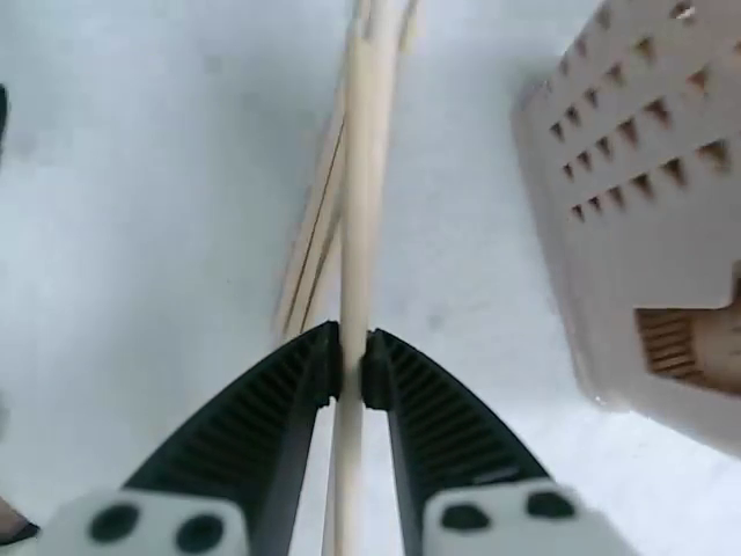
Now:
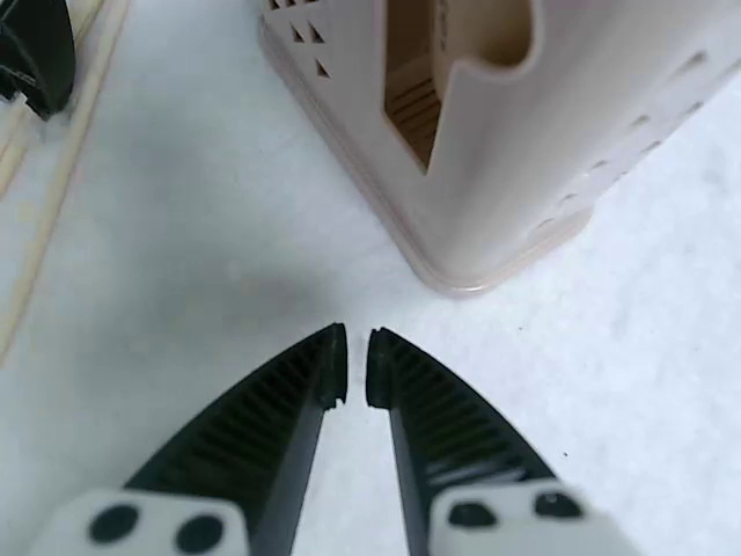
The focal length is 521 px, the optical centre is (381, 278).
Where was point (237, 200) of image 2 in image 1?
[451, 269]
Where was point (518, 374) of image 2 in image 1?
[629, 485]
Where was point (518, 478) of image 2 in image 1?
on the gripper
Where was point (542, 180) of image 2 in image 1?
out of view
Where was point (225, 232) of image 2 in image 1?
[434, 293]
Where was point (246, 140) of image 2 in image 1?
[471, 214]
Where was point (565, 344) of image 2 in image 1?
[675, 474]
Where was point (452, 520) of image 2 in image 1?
on the gripper
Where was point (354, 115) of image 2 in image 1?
[594, 268]
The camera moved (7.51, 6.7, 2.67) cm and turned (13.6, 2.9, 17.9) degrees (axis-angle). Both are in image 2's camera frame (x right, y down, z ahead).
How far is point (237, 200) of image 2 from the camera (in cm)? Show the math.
Match in image 1: (451, 269)
Lens distortion: small
With the camera's turn undone = (451, 269) rotated by (-13.6, -2.9, -17.9) degrees = (439, 375)
Disparity in x = 439 - 237 = 202 px
Pixels from centre = 439 - 381 = 58 px
Depth = (focal length * move right - pixels from centre * move ahead) / disparity = (521 * 7.51 - 58 * 2.67) / 202 = (3912.71 - 154.86) / 202 = 3757.85 / 202 = 18.6 cm
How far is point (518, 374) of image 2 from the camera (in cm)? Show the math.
Match in image 1: (629, 485)
Lens distortion: small
With the camera's turn undone = (629, 485) rotated by (-13.6, -2.9, -17.9) degrees = (699, 540)
Disparity in x = 699 - 518 = 181 px
Pixels from centre = 699 - 381 = 318 px
Depth = (focal length * move right - pixels from centre * move ahead) / disparity = (521 * 7.51 - 318 * 2.67) / 181 = (3912.71 - 849.06) / 181 = 3063.65 / 181 = 16.9 cm
